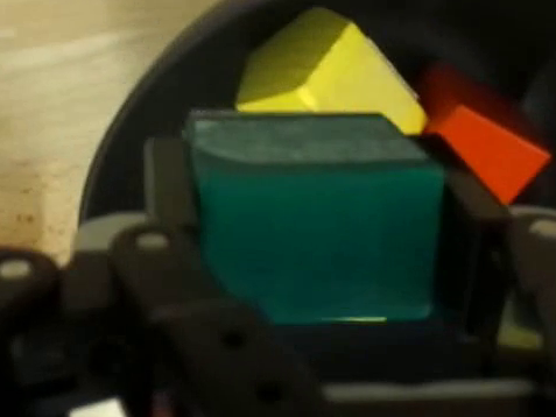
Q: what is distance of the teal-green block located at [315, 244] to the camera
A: 14.5 cm
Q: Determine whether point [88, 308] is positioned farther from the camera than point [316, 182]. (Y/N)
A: N
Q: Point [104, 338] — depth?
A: 11.2 cm
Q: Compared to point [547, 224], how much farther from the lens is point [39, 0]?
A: 13.6 cm
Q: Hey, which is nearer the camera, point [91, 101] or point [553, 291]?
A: point [553, 291]
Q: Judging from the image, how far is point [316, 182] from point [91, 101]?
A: 16.3 cm
